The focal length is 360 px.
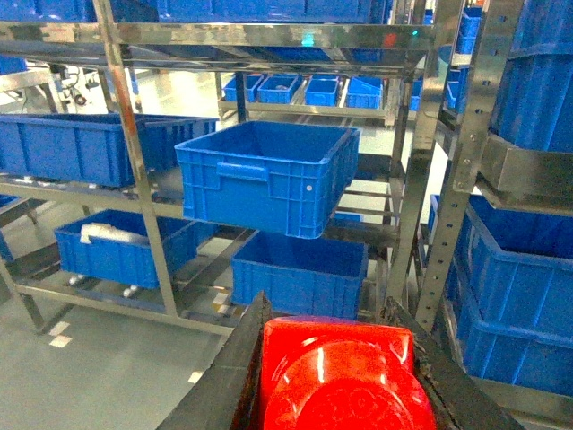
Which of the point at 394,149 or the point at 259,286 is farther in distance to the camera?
the point at 394,149

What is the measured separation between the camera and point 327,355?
66 mm

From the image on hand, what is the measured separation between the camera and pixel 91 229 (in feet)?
4.144

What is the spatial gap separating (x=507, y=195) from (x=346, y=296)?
1.878 ft

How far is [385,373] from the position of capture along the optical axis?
0.061m

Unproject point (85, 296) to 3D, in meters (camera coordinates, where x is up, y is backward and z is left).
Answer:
(-0.280, -1.228, 0.688)

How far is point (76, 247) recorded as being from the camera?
1.289 m

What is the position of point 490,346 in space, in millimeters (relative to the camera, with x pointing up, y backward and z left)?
(-299, -796, -463)

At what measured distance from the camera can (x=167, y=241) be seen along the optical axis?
1018 millimetres

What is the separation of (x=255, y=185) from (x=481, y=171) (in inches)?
17.93

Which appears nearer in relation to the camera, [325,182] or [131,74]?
[325,182]

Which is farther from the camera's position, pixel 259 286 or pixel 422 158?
pixel 259 286

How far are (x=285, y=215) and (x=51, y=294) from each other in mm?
1017

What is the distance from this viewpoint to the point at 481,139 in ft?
2.255

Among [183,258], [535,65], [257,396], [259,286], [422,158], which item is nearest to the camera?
[257,396]

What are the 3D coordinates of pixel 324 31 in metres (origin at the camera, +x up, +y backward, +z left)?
(0.325, -0.642, -0.066)

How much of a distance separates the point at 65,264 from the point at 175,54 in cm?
88.7

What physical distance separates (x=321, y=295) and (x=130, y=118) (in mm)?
712

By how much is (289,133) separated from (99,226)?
0.747 meters

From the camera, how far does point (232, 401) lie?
0.060 metres

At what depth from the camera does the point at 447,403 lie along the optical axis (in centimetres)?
6.3

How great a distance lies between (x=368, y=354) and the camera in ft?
0.211

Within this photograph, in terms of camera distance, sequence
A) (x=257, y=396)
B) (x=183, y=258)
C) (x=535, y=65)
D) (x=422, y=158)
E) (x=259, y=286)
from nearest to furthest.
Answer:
1. (x=257, y=396)
2. (x=535, y=65)
3. (x=422, y=158)
4. (x=259, y=286)
5. (x=183, y=258)
